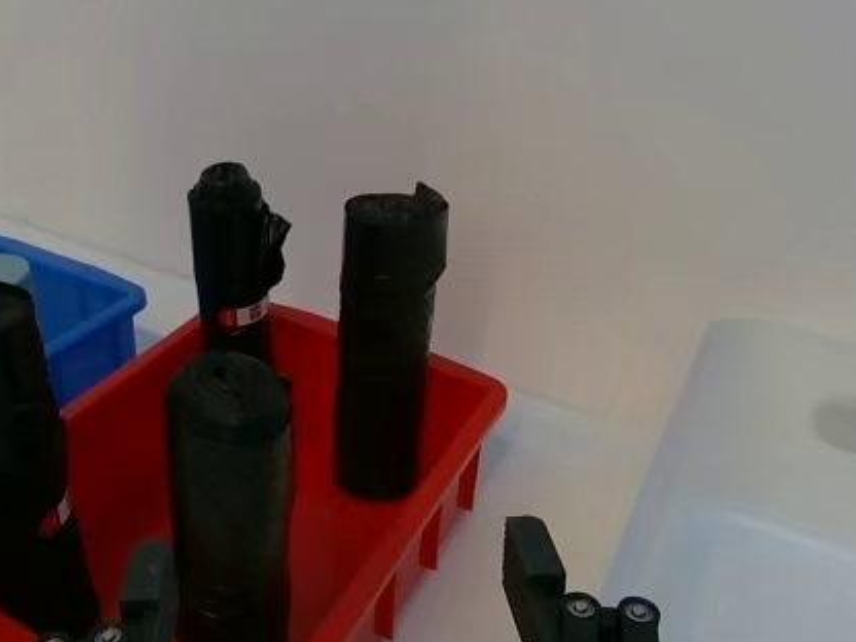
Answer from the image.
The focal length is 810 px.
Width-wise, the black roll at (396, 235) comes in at 42mm.
